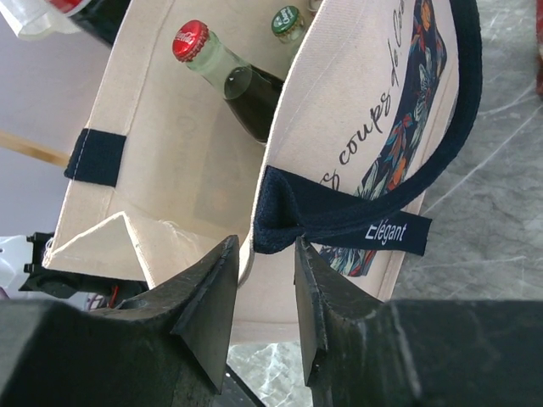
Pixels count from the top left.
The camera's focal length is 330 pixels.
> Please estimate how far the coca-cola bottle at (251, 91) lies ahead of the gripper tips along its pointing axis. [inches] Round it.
5
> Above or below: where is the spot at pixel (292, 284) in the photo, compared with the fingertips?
Below.
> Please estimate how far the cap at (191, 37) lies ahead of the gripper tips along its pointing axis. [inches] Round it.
5
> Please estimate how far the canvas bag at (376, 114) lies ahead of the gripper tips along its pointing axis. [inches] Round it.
3
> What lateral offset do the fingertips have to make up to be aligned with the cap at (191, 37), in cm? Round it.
5 left
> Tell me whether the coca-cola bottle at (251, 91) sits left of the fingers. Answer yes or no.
Yes.
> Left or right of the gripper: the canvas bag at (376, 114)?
right
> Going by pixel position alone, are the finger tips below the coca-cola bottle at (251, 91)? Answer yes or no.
Yes.
